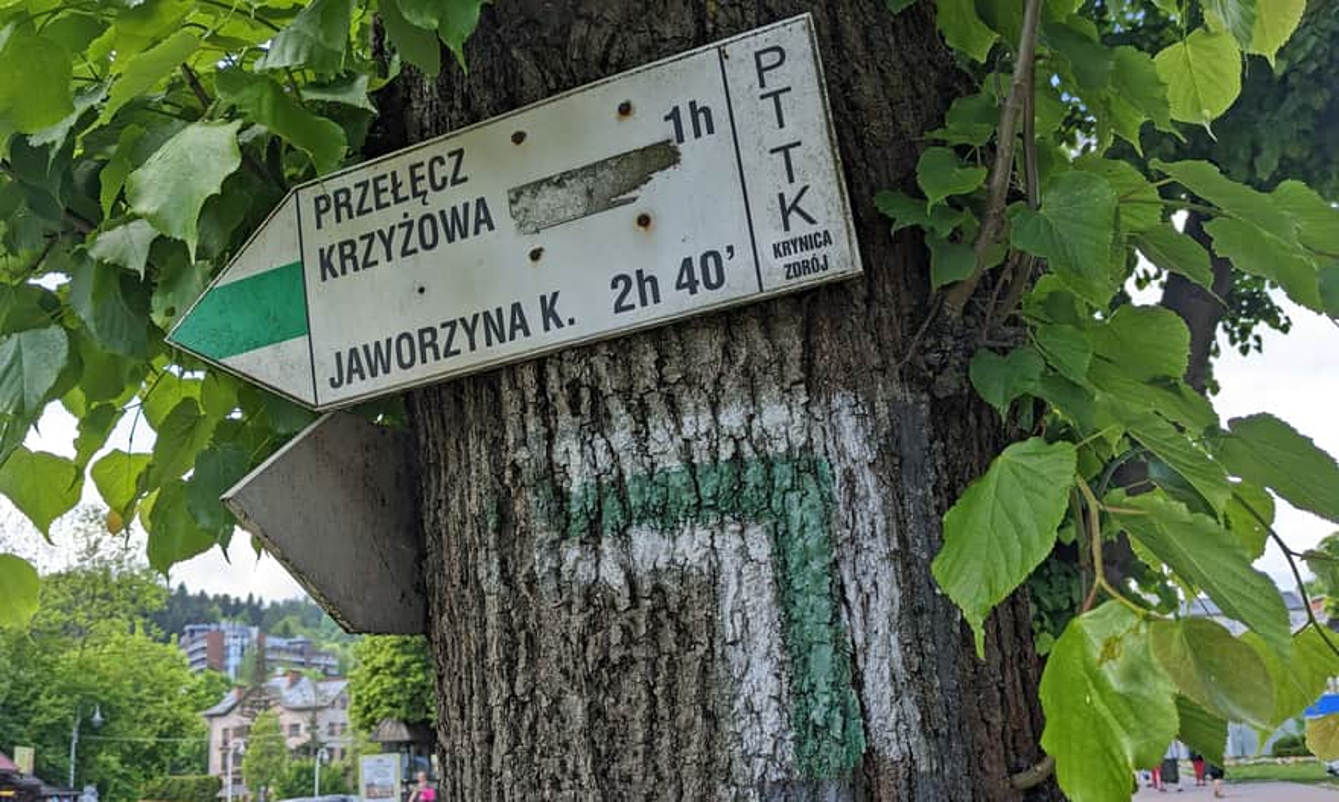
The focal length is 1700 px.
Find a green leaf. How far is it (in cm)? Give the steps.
Pixel: (1003, 527)
Edges: (959, 606), (1053, 443)
Apparent size = sqrt((1053 - 959)^2 + (606 - 443)^2) = 188 px
Physical size: about 11.5 cm
Distance from the camera = focal length * physical size / apparent size = 1700 * 11.5 / 188 = 104.0 cm
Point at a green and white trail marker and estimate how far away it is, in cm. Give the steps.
Pixel: (545, 229)
Edges: (168, 338), (831, 137)
Apparent size = sqrt((831 - 168)^2 + (338 - 137)^2) = 693 px
Physical size: about 50.9 cm
Distance from the camera = focal length * physical size / apparent size = 1700 * 50.9 / 693 = 124.9 cm
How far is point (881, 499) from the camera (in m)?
1.180
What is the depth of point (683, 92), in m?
1.230
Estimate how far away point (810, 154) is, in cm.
119.6
